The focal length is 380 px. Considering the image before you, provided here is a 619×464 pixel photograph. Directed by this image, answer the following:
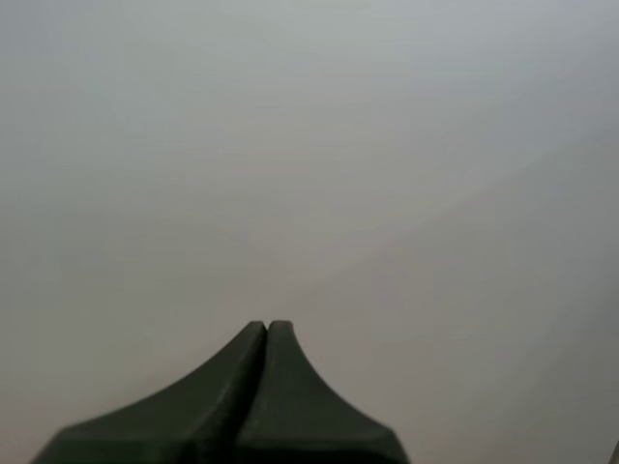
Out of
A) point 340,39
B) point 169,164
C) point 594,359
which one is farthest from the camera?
point 594,359

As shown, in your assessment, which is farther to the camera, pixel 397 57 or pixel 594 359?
pixel 594 359

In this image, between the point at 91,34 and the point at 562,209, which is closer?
the point at 91,34

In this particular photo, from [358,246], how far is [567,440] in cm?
36.7

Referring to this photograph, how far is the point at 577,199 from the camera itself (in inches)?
14.36

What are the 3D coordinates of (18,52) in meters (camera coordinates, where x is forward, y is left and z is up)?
(0.328, 0.258, 0.162)

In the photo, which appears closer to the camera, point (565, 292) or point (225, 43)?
point (225, 43)

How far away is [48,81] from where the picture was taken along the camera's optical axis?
0.336 meters

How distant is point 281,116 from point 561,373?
422mm

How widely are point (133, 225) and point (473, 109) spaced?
348mm

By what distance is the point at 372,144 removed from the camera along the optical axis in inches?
13.83

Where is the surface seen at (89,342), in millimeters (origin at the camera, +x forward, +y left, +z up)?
(424, 254, -122)

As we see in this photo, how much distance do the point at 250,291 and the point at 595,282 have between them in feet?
1.197

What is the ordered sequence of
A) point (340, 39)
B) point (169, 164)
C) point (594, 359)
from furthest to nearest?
point (594, 359) → point (169, 164) → point (340, 39)

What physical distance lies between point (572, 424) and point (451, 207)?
0.323 m

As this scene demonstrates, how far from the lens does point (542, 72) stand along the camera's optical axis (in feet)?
1.085

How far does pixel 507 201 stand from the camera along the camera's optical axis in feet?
1.204

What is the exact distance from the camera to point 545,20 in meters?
0.317

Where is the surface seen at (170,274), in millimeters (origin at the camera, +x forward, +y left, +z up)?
(397, 150, -41)

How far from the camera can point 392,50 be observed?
0.323 meters

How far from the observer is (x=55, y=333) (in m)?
0.421

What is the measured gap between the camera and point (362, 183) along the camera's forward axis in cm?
36.4

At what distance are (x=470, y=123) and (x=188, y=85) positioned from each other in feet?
0.854
